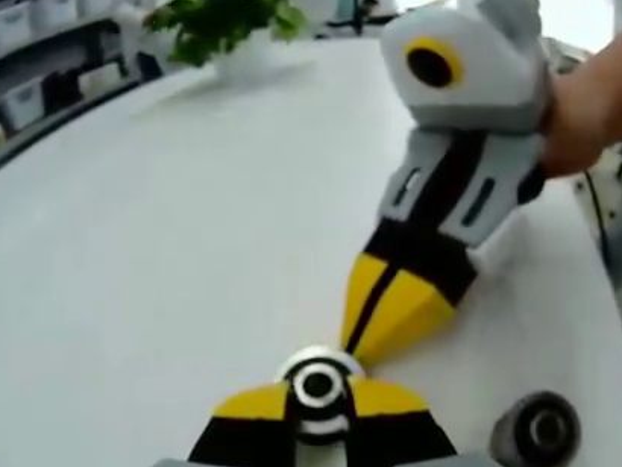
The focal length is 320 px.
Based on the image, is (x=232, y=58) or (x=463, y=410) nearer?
(x=463, y=410)

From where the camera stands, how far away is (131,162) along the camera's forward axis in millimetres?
383

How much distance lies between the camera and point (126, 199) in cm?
30.2

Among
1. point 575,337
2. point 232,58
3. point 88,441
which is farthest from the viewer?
point 232,58

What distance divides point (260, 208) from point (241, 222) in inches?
0.83

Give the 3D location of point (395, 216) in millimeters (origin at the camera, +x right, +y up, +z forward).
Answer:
(41, 9, 155)

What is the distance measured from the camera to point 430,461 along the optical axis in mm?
58

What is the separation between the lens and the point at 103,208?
29.5 cm

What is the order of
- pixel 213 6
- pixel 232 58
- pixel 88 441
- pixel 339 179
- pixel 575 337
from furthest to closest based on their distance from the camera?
pixel 232 58
pixel 213 6
pixel 339 179
pixel 575 337
pixel 88 441

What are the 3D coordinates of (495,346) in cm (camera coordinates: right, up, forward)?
(9.7, -5.9, 14.3)

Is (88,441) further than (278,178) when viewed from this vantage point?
No

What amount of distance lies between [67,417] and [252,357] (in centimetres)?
12.0

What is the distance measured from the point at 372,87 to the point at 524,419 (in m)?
0.573

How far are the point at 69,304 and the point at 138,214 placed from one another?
113mm

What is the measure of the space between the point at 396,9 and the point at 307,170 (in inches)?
200.06

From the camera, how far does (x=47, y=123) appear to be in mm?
1417

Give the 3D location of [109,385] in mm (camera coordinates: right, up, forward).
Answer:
(-112, -85, 140)

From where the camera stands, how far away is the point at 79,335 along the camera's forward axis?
167mm

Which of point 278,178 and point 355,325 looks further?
point 278,178

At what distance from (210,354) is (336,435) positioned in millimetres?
81

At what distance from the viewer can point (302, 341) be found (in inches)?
6.32

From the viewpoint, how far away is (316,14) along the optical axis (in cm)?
408.2

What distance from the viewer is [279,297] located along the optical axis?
18.5 cm
